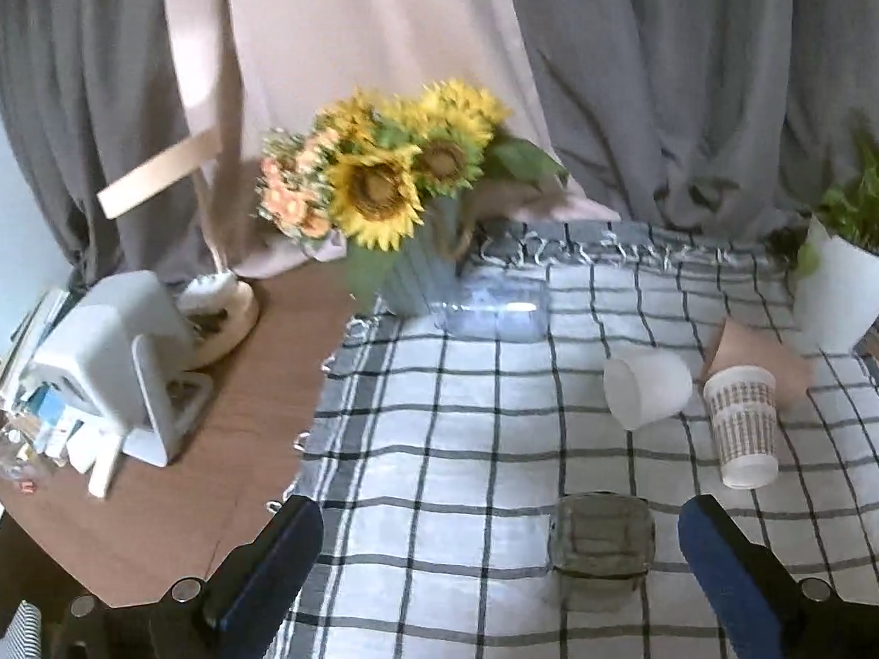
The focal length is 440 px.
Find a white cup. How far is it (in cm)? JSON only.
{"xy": [646, 389], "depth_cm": 34.3}
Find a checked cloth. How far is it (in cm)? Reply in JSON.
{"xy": [434, 433], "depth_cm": 39.0}
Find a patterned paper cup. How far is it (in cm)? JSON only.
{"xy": [742, 426], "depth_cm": 31.3}
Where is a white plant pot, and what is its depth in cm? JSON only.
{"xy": [848, 292], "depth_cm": 37.1}
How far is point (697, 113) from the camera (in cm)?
42.7
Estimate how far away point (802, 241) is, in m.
0.502
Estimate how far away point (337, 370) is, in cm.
46.2
